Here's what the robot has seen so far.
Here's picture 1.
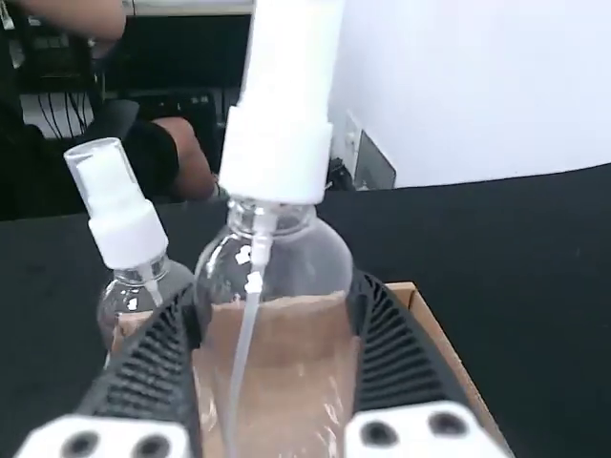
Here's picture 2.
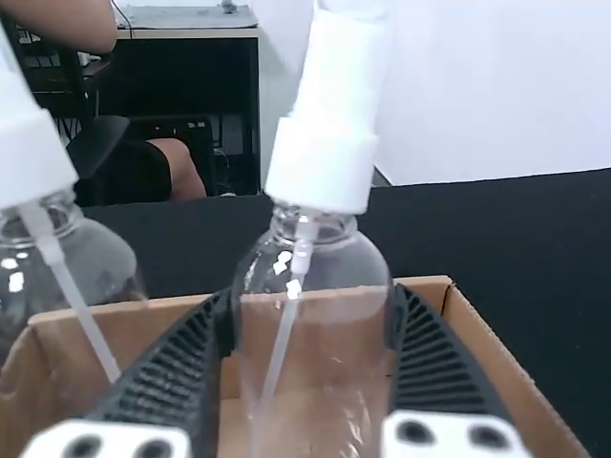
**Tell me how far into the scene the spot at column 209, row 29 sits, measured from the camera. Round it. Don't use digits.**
sixty-one inches

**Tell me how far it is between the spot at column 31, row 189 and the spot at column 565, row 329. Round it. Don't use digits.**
ten inches

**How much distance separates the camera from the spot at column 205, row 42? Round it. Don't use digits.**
sixty-two inches

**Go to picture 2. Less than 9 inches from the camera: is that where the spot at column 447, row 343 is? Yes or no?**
yes

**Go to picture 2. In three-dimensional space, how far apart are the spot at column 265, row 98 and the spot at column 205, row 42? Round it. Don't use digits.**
eleven inches

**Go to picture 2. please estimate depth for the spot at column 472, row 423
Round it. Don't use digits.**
three inches

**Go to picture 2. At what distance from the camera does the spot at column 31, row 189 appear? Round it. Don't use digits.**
four inches

